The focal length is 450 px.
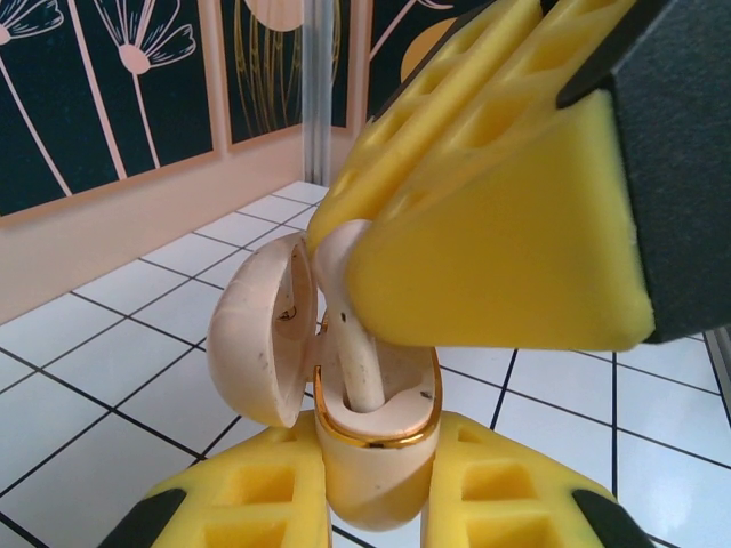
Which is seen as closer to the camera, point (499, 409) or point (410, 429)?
point (410, 429)

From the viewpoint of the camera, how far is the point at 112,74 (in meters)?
0.516

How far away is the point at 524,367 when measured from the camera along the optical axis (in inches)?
18.59

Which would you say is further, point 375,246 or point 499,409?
point 499,409

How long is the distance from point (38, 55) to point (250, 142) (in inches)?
13.72

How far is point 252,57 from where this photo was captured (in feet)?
2.354

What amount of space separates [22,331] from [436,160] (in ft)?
1.819

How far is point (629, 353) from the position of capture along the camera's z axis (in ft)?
1.646

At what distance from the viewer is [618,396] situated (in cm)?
44.2

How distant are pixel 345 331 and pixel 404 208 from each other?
0.070ft

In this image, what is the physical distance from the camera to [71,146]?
49.6 centimetres

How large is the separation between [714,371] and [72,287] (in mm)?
741

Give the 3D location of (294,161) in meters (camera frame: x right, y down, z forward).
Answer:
(-0.138, -0.230, 0.902)

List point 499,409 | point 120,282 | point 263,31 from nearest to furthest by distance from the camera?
1. point 499,409
2. point 120,282
3. point 263,31

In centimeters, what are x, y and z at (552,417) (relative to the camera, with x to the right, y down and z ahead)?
(17.4, 13.0, 41.4)

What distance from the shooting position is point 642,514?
0.335 m

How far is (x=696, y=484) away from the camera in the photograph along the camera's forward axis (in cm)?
36.1

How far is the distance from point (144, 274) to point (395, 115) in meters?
0.573

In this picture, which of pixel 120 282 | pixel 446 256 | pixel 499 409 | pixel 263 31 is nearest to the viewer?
pixel 446 256

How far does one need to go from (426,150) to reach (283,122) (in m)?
0.818

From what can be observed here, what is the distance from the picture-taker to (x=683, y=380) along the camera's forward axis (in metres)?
0.467

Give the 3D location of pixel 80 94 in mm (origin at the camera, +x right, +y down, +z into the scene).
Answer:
(-310, -200, 490)
